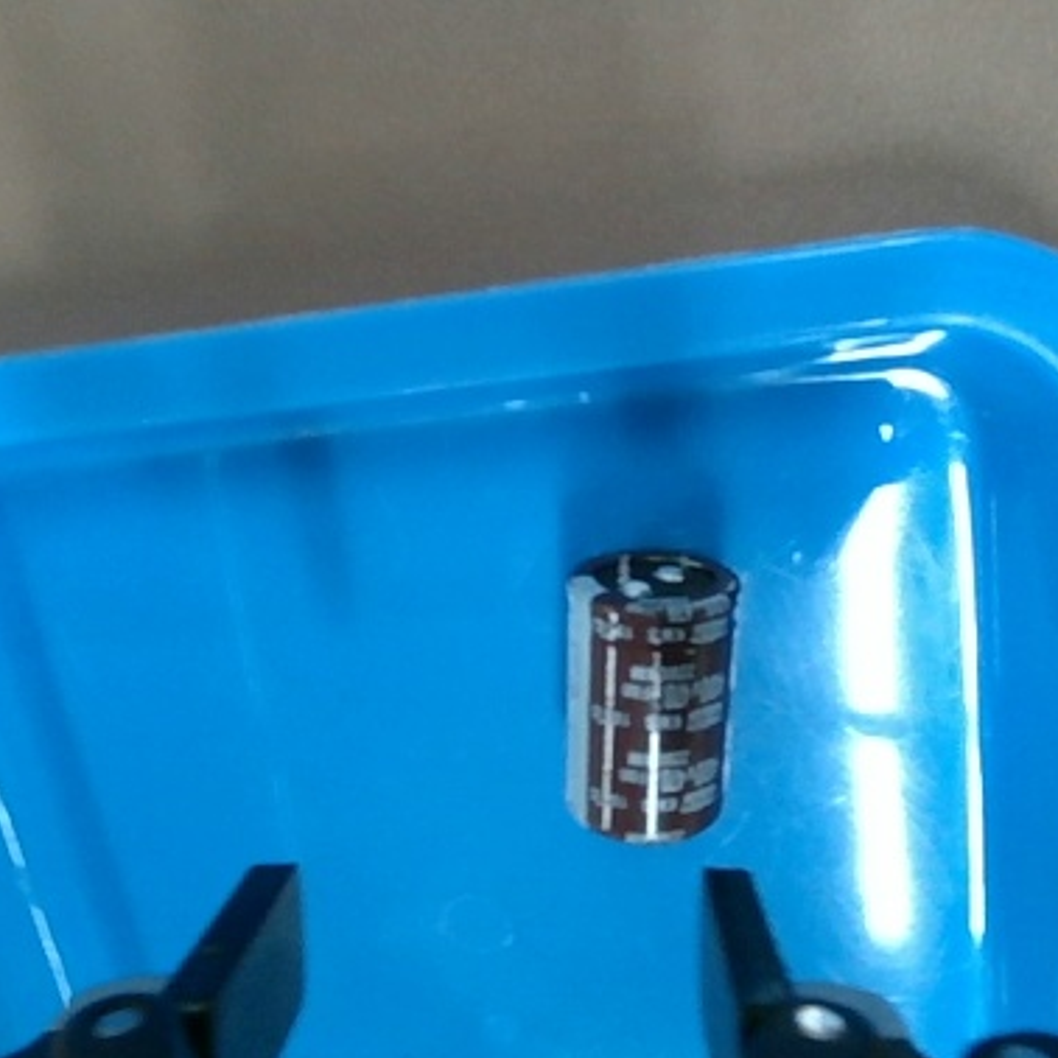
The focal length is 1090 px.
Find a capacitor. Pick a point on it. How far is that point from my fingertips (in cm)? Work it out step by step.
Where the fingertips would meet: at (497, 956), depth ≈ 16.4 cm
Capacitor: at (650, 698), depth ≈ 18.2 cm
Forward = object depth - fingertip depth = 18.2 - 16.4 = 1.8 cm
Right of the fingertips ≈ 2.5 cm
Down from the fingertips ≈ -3.7 cm
Distance = sqrt(forward^2 + right^2 + down^2) = sqrt(1.8^2 + 2.5^2 + (-3.7)^2) = 4.8 cm
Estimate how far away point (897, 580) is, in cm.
19.9
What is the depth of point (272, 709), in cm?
22.8
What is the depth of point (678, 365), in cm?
16.3
